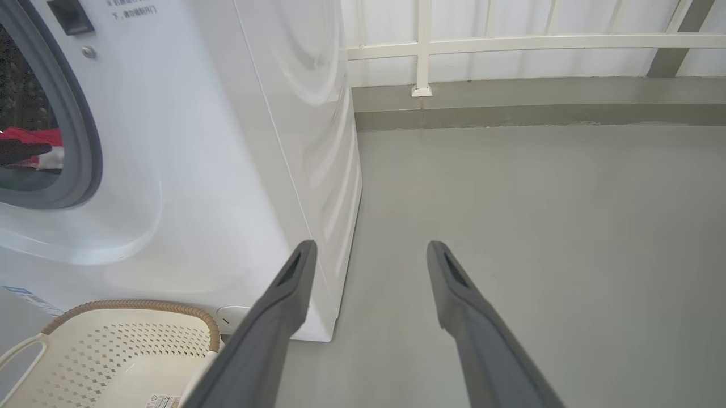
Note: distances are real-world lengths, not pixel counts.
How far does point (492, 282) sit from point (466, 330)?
519 mm

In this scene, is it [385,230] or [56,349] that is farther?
[385,230]

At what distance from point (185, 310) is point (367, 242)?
0.373 meters

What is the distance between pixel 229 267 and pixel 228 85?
0.689 feet

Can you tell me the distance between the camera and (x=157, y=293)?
0.391 metres

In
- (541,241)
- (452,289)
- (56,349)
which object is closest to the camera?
(452,289)

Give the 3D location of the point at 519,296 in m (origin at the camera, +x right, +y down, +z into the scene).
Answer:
(0.292, 0.128, 0.510)

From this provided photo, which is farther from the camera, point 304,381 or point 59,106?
point 304,381

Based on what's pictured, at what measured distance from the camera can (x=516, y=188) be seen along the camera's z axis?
72.7 centimetres

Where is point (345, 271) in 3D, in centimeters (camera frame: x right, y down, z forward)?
(-3.5, 8.9, 56.0)

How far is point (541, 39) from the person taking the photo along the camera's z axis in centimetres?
89.5

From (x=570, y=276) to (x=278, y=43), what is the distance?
61.2 centimetres

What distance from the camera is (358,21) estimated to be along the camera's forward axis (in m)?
0.988

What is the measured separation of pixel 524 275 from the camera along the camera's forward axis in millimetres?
539

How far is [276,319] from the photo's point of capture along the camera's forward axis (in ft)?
0.244

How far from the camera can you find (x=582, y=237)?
58.8 centimetres

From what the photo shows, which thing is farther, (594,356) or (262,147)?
(594,356)

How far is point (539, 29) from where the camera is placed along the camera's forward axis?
91.8cm

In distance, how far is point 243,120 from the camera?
0.659ft

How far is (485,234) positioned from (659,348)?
13.30 inches

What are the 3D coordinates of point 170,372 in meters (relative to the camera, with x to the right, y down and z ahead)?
(-0.331, 0.251, 0.468)

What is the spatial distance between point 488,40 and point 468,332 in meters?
1.158

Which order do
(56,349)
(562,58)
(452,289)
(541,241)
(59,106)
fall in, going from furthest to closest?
(562,58)
(541,241)
(56,349)
(59,106)
(452,289)
